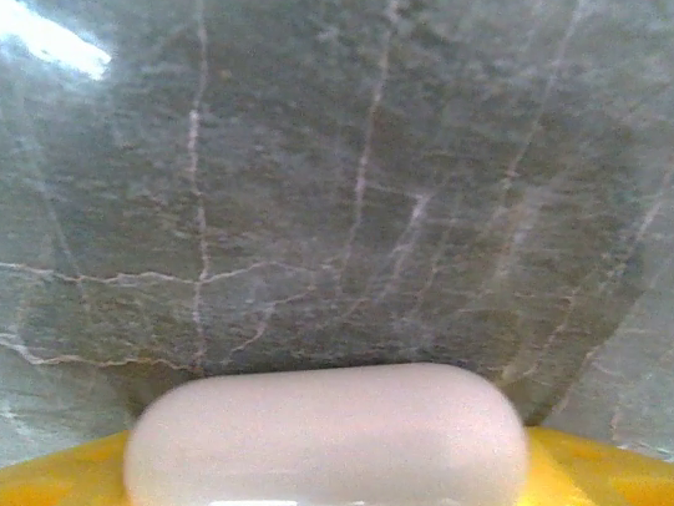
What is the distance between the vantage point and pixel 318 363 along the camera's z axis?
0.248 ft

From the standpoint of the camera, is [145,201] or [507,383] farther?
[507,383]

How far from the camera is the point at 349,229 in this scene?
60 millimetres

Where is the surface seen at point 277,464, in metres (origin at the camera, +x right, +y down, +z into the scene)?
(-0.008, 0.028, 0.064)

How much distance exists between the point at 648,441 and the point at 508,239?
59 millimetres

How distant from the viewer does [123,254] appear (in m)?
0.062

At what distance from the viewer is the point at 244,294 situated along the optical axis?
6.7 cm

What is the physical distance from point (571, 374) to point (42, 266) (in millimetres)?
79

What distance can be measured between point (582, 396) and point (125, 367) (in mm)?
75

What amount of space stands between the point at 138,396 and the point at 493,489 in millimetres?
58

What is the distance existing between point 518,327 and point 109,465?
0.066 m

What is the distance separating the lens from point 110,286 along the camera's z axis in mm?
66

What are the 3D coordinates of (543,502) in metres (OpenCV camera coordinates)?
(0.034, 0.041, 0.078)

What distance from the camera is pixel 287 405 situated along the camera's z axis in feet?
0.222

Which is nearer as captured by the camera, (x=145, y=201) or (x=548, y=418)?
(x=145, y=201)

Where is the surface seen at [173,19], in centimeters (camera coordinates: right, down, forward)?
(-1.5, -2.1, 4.5)

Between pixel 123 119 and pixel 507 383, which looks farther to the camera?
pixel 507 383

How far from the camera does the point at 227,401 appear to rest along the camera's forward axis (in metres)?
0.069

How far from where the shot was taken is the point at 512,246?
0.061m

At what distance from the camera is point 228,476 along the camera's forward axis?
6.4 centimetres

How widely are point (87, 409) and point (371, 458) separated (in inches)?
2.07
